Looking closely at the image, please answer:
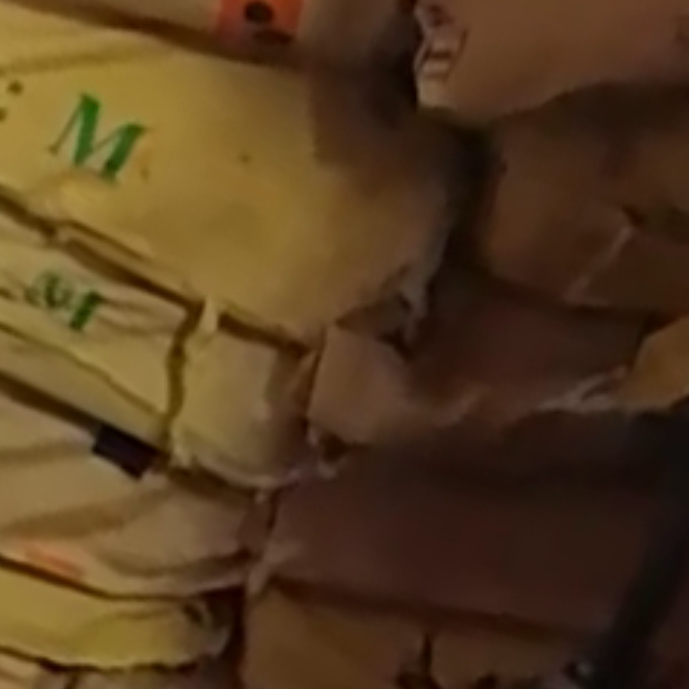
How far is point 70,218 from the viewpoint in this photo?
1101 millimetres

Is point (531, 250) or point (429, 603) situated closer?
point (531, 250)

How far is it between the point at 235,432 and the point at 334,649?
23.3 cm

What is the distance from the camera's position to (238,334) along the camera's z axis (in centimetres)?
111.3

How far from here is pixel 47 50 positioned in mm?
1036

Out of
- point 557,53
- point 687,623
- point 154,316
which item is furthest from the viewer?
point 154,316

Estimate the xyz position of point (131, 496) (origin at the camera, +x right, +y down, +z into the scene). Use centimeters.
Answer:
(-15.2, 10.9, 127.6)

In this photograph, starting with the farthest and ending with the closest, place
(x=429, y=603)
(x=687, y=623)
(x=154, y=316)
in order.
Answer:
(x=429, y=603) → (x=154, y=316) → (x=687, y=623)

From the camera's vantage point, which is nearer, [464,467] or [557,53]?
[557,53]

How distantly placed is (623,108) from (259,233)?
23.3 cm

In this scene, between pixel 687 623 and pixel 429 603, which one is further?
pixel 429 603

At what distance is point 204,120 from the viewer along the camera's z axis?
1.05 meters

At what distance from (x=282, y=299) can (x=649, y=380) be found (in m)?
0.23

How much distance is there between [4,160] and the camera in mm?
1076

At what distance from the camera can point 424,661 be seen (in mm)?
1294

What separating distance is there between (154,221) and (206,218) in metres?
0.03

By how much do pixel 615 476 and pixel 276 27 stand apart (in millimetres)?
362

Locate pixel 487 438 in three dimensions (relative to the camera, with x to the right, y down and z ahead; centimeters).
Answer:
(9.2, 6.0, 116.3)

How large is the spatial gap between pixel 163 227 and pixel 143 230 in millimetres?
14

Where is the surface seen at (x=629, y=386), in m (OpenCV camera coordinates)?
(0.173, 0.025, 1.102)

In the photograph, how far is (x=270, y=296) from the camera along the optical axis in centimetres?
108.7

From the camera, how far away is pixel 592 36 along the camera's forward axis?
3.205 feet

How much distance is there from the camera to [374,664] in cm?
130.7
